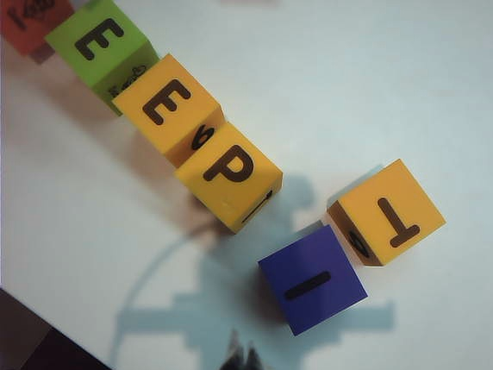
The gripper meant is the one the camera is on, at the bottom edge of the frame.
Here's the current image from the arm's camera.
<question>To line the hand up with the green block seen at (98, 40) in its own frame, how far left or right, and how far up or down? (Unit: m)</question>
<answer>The in-plane displacement from the gripper axis to the green block seen at (98, 40) amounts to 0.116 m left and 0.038 m up.</answer>
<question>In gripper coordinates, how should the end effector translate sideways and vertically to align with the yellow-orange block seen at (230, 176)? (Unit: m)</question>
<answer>In the end effector's frame, pointing the fingers straight at the yellow-orange block seen at (230, 176) calls for a shift of 0.027 m left and 0.033 m down.</answer>
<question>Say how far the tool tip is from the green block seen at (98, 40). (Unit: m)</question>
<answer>Something like 0.247 m.</answer>
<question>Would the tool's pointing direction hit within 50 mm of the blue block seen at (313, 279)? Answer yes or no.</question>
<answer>No</answer>
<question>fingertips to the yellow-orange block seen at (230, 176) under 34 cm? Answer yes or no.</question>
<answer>Yes</answer>
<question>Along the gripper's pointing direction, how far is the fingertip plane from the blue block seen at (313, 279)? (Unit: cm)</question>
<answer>The blue block seen at (313, 279) is 12.0 cm ahead.</answer>
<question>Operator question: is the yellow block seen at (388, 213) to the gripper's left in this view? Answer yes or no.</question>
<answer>No</answer>
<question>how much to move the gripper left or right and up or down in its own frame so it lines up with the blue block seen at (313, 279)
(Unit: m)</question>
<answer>To center the blue block seen at (313, 279) on the tool axis, the gripper moves 0.026 m right and 0.083 m down.</answer>
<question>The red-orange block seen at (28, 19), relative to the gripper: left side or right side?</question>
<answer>Pretty sure it's left.</answer>
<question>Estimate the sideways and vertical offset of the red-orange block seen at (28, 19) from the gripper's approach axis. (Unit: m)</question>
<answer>Aligning the claw with the red-orange block seen at (28, 19) in the end effector's frame takes 0.169 m left and 0.051 m up.</answer>
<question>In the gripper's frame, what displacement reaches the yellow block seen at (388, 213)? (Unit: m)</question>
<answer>The TCP reaches the yellow block seen at (388, 213) after a tool-frame translation of 0.074 m right, 0.053 m down and 0.149 m forward.</answer>
